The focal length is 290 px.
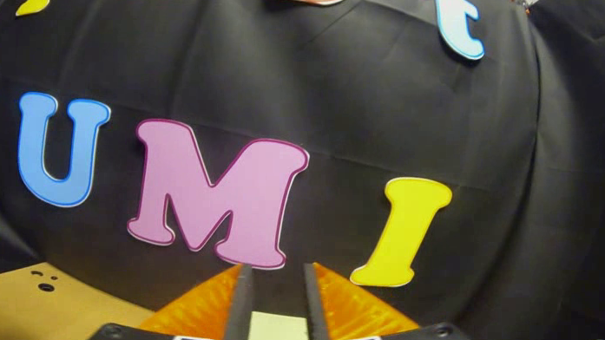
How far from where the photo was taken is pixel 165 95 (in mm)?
488

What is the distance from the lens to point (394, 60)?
20.42 inches

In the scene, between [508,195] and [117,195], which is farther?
[508,195]

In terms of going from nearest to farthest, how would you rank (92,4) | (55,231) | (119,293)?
(92,4)
(55,231)
(119,293)

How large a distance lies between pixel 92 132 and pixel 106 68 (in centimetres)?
16.3

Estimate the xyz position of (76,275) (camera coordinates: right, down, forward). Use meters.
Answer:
(-0.643, 0.375, 0.558)

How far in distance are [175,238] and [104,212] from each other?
0.613 feet

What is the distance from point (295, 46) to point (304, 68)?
0.191 feet

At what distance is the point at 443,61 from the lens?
527 mm

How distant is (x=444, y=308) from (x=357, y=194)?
18.86 inches

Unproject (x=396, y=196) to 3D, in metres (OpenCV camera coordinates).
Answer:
(0.188, 0.062, 0.535)

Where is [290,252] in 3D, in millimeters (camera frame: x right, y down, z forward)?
(-22, 191, 544)

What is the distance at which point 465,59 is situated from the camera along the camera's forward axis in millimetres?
533

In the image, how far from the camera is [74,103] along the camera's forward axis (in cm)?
45.0

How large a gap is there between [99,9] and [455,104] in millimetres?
883

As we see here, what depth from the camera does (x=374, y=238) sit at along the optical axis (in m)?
0.55

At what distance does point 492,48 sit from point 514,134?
10.16 inches

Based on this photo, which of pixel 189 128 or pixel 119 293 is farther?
pixel 119 293

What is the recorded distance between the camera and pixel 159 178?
501 mm

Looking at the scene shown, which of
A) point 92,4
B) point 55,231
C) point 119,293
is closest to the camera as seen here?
point 92,4

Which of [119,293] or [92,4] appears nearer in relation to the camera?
[92,4]

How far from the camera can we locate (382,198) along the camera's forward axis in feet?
1.77

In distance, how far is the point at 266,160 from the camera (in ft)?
1.68
